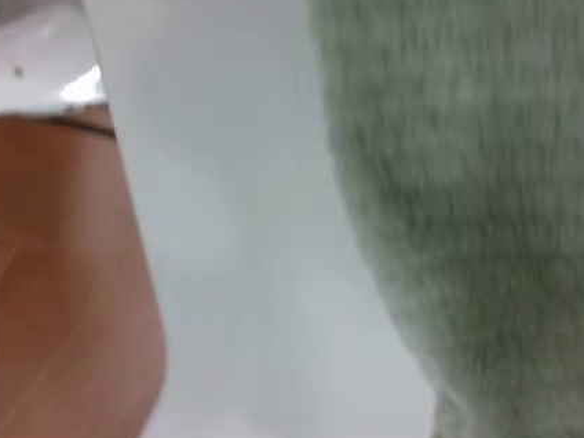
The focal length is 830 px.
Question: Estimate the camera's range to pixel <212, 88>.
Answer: 0.192 m

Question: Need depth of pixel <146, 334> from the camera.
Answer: 1.159 m

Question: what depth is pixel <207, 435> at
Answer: 0.241 m

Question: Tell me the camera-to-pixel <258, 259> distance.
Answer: 0.209 m

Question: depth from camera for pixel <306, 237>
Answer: 0.202 m

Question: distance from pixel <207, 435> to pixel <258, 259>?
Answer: 0.063 m

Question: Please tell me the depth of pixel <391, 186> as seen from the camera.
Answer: 0.178 m

